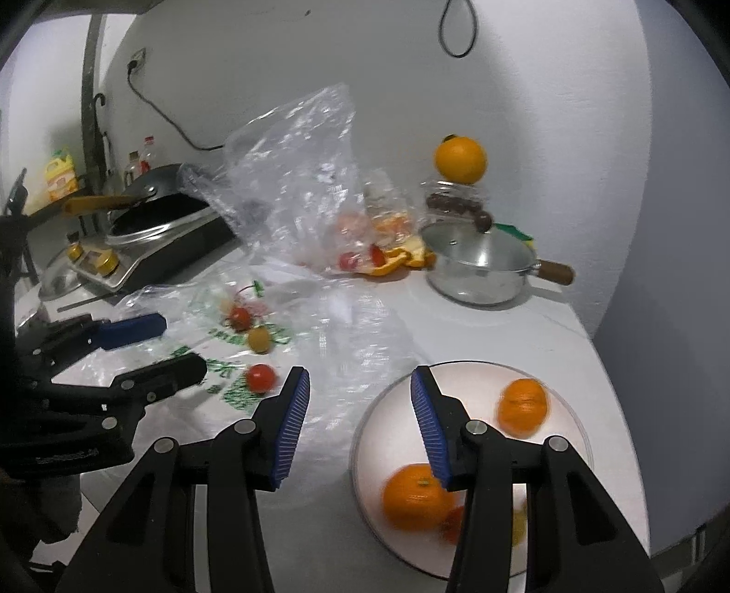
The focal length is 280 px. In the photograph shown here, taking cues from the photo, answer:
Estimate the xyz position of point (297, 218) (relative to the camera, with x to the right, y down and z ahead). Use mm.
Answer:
(-89, -103, 363)

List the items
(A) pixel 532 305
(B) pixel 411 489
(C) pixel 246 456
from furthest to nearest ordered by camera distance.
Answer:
1. (A) pixel 532 305
2. (B) pixel 411 489
3. (C) pixel 246 456

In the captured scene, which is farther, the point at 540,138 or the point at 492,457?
the point at 540,138

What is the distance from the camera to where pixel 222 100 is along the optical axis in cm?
54.9

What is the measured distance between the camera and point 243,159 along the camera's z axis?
32.1 cm

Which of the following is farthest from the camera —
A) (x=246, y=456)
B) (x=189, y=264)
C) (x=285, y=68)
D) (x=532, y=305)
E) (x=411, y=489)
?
(x=285, y=68)

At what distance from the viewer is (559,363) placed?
0.258 meters

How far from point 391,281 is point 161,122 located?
87.9cm

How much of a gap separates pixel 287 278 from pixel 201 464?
257 mm

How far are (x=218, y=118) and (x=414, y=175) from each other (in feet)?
1.784

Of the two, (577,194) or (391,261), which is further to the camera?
(577,194)

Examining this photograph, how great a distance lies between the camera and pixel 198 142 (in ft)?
2.044

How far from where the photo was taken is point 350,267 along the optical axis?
381 mm

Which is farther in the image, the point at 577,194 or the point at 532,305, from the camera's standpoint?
the point at 577,194

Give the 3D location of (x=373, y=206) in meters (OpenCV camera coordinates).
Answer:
(0.013, -0.147, 0.447)

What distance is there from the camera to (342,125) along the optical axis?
34.5cm

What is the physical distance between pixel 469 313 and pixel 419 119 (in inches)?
16.87

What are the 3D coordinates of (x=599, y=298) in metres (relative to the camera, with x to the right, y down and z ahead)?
(0.656, 0.004, 0.594)

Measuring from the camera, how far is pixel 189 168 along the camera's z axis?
1.430 ft

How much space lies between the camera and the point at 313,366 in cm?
24.6

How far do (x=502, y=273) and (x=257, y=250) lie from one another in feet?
0.937

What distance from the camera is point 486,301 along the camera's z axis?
0.335m

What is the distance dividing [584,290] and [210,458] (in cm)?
83.3
